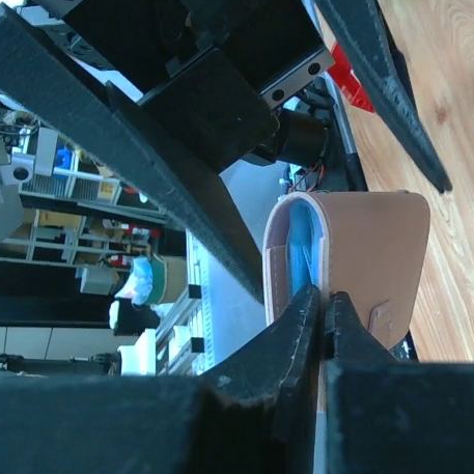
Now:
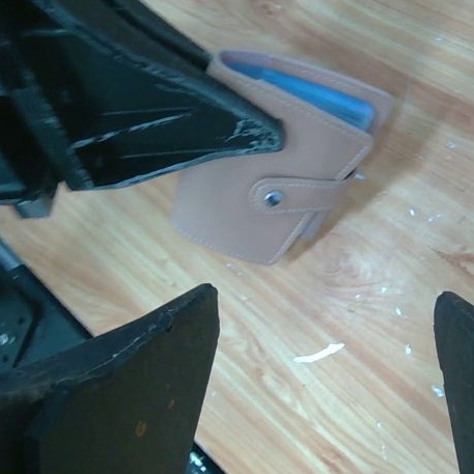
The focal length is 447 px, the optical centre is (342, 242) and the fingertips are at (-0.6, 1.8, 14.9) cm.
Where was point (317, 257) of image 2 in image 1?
out of view
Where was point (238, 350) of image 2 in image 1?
[470, 293]
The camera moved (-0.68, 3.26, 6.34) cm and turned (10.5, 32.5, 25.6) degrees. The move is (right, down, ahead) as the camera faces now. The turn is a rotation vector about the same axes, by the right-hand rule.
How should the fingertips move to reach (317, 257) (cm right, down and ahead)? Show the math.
In image 1: out of view, so can't triangulate
Depth by eye ≈ 26.3 cm
Right of the camera = (x − centre x) × depth ÷ focal length = (317 − 342) × 26.3 ÷ 447 = -1.5 cm
Down from the camera = (y − centre y) × depth ÷ focal length = (257 − 242) × 26.3 ÷ 447 = 0.9 cm
From the fingertips = (right, down, depth) − fingertips = (-1.5, 0.9, 26.3) − (-0.6, 1.8, 14.9) = (-0.9, -0.9, 11.4) cm
Is that point where the fingertips would close? no
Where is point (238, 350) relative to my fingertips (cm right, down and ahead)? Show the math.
In image 1: (470, 293)
Lens distortion: small
Without the rotation = (470, 293) rotated by (-10.5, -32.5, -25.6) degrees = (247, 372)
Shift in y = 372 − 350 = 22 px
Pixels from centre = 372 − 242 = 130 px
Depth = (focal length × move down − pixels from centre × move ahead) ÷ shift = (447 × 3.26 − 130 × 6.34) ÷ 22 = (1457.22 − 824.2) ÷ 22 = 633.02 ÷ 22 = 28.8 cm
Right of the camera = (x − centre x) × depth ÷ focal length = (238 − 342) × 28.8 ÷ 447 = -6.7 cm
Down from the camera = (y − centre y) × depth ÷ focal length = (350 − 242) × 28.8 ÷ 447 = 7.0 cm
From the fingertips = (right, down, depth) − fingertips = (-6.7, 7.0, 28.8) − (-0.6, 1.8, 14.9) = (-6.1, 5.2, 13.9) cm
Is that point where the fingertips would close? no
